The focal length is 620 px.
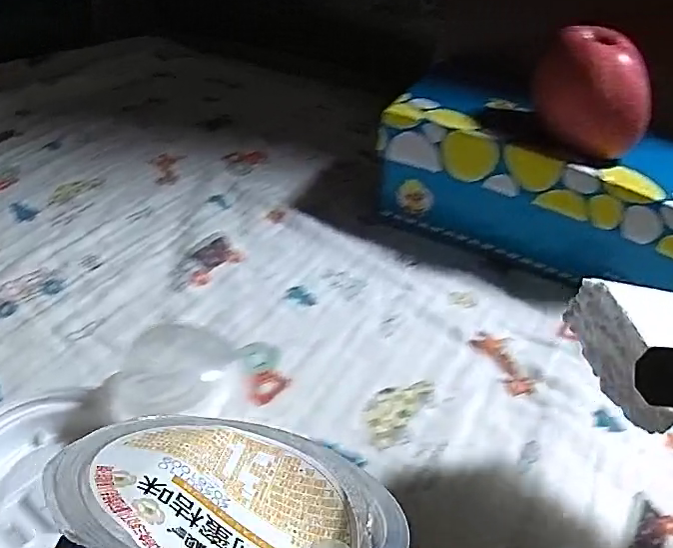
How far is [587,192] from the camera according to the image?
1.165 feet

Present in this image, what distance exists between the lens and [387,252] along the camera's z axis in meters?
0.401

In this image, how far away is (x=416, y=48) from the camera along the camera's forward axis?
2.150 feet

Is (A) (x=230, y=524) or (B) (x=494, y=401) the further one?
(B) (x=494, y=401)

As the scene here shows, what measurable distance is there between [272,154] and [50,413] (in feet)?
1.019

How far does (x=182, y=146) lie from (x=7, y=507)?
35.3cm

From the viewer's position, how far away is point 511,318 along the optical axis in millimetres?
363

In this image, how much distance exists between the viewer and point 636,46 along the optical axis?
1.446 feet

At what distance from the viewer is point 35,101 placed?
0.557m

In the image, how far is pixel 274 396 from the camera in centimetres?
28.2

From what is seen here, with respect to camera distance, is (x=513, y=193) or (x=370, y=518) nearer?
(x=370, y=518)

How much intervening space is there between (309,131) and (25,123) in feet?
0.874

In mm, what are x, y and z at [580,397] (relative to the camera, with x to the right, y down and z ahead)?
(133, 60, 310)

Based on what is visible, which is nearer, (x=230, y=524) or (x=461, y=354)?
(x=230, y=524)

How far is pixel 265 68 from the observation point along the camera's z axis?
70.7cm

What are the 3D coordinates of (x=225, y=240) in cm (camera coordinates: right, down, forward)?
(-6.9, -2.2, 38.2)

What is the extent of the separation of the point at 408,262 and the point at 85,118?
0.339 metres
